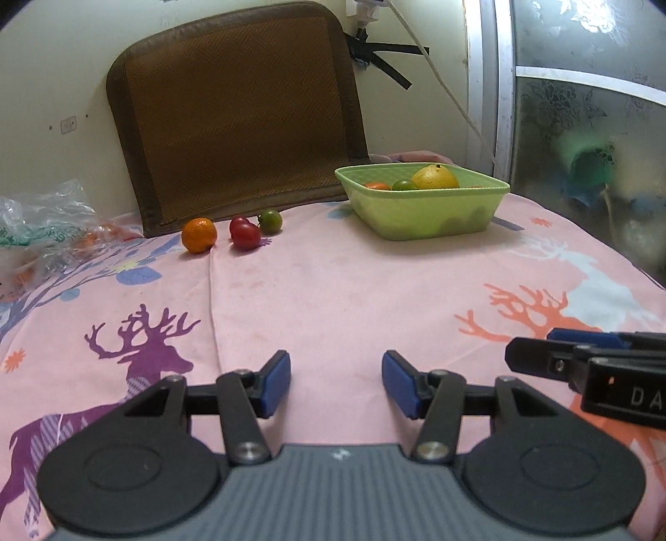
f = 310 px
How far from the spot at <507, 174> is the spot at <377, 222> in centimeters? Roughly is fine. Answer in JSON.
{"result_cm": 44}

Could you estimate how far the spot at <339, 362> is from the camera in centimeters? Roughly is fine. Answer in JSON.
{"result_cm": 17}

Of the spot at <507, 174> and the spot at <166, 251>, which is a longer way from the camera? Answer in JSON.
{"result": "spot at <507, 174>"}

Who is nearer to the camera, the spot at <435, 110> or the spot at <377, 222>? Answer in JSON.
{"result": "spot at <377, 222>"}

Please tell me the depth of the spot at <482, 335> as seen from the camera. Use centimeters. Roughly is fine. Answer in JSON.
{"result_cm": 18}

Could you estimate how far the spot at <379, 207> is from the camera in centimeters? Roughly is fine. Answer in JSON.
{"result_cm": 28}

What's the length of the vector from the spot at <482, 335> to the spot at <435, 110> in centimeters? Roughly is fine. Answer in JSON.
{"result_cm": 52}

